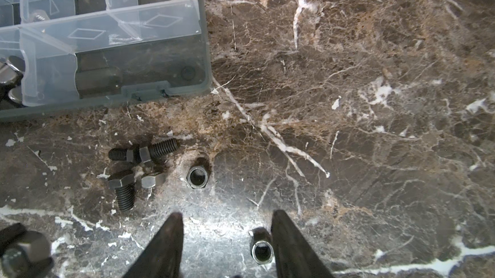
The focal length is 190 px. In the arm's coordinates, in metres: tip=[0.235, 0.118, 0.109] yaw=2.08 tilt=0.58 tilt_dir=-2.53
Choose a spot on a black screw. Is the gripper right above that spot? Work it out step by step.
Black screw: at (118, 154)
Where the gripper would land: (234, 177)
Gap right in the picture ≈ -0.114 m
Gap up in the picture ≈ 0.021 m
Picture right, in the arm's axes = (cos(yaw), sin(yaw)) = (cos(2.08), sin(2.08)) = (-0.487, 0.873)
Picture up, in the arm's axes = (-sin(yaw), cos(yaw)) = (-0.873, -0.487)
Move = gap right × picture right + gap up × picture up = -0.114 × (-0.487, 0.873) + 0.021 × (-0.873, -0.487) = (0.037, -0.110) m
New position = tip + move = (0.235, 0.118) + (0.037, -0.110) = (0.272, 0.008) m
Distance to move = √(0.037² + (-0.110)²) = 0.116 m
Lined up (within 0.02 m)? 0.116 ≥ 0.02, so no
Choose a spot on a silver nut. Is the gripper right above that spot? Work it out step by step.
Silver nut: at (151, 180)
Where the gripper would land: (234, 177)
Gap right in the picture ≈ -0.077 m
Gap up in the picture ≈ 0.000 m
Picture right, in the arm's axes = (cos(yaw), sin(yaw)) = (cos(2.08), sin(2.08)) = (-0.487, 0.873)
Picture up, in the arm's axes = (-sin(yaw), cos(yaw)) = (-0.873, -0.487)
Move = gap right × picture right + gap up × picture up = -0.077 × (-0.487, 0.873) + 0.000 × (-0.873, -0.487) = (0.037, -0.067) m
New position = tip + move = (0.235, 0.118) + (0.037, -0.067) = (0.272, 0.051) m
Distance to move = √(0.037² + (-0.067)²) = 0.077 m
Lined up (within 0.02 m)? 0.077 ≥ 0.02, so no
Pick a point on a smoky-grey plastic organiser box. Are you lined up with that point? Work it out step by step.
Smoky-grey plastic organiser box: at (120, 46)
Where the gripper would land: (234, 177)
Gap right in the picture ≈ -0.126 m
Gap up in the picture ≈ 0.130 m
Picture right, in the arm's axes = (cos(yaw), sin(yaw)) = (cos(2.08), sin(2.08)) = (-0.487, 0.873)
Picture up, in the arm's axes = (-sin(yaw), cos(yaw)) = (-0.873, -0.487)
Move = gap right × picture right + gap up × picture up = -0.126 × (-0.487, 0.873) + 0.130 × (-0.873, -0.487) = (-0.052, -0.173) m
New position = tip + move = (0.235, 0.118) + (-0.052, -0.173) = (0.183, -0.055) m
Distance to move = √((-0.052)² + (-0.173)²) = 0.181 m
Lined up (within 0.02 m)? 0.181 ≥ 0.02, so no
